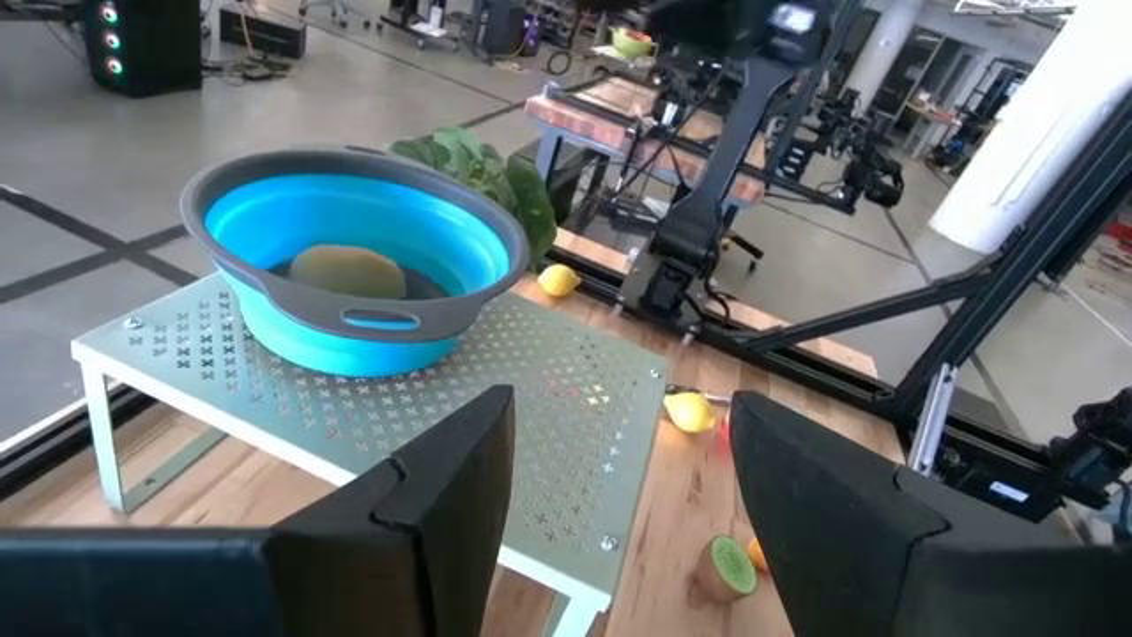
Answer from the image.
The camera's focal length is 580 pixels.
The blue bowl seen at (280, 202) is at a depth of 38.9 cm.
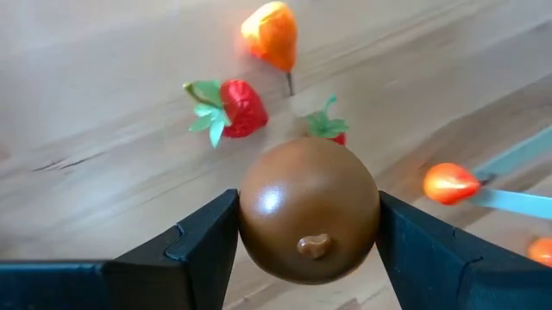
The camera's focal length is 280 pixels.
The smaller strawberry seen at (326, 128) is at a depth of 17.6 cm.
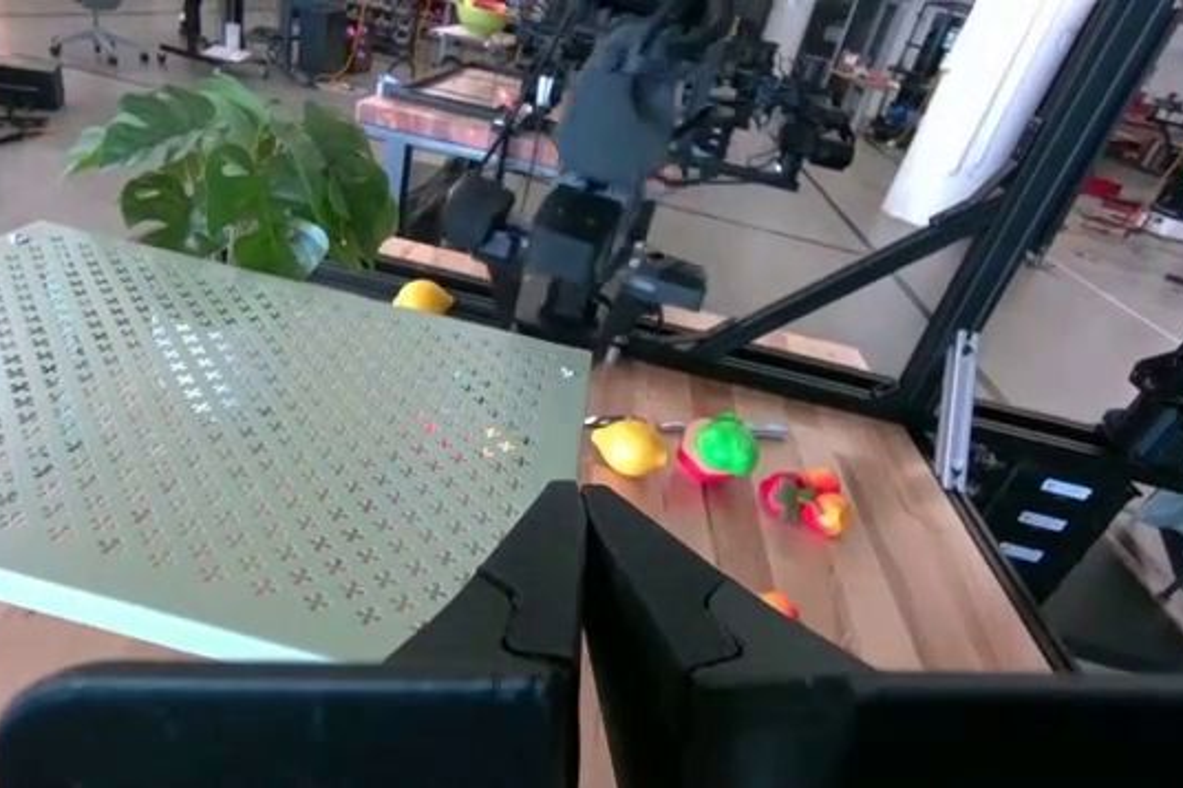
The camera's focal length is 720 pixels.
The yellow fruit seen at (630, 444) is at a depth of 54.5 cm.
